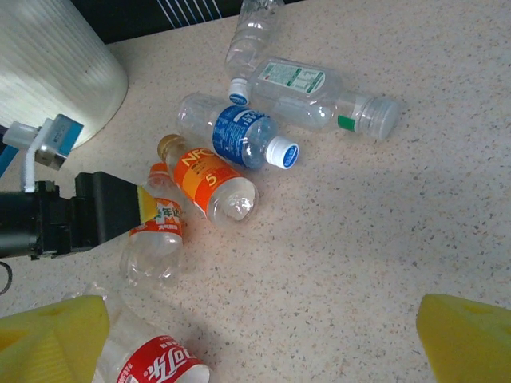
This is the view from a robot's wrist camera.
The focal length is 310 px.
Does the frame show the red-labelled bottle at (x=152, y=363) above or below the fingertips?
The red-labelled bottle at (x=152, y=363) appears below the fingertips in the frame.
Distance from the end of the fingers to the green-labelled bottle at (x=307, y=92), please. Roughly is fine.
I estimate 27 centimetres.
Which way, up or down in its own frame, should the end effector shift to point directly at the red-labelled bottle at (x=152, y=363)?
Shift down.
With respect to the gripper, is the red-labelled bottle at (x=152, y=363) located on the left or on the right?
It's left for the red-labelled bottle at (x=152, y=363).
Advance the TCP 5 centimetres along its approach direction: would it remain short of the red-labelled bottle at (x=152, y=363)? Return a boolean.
true
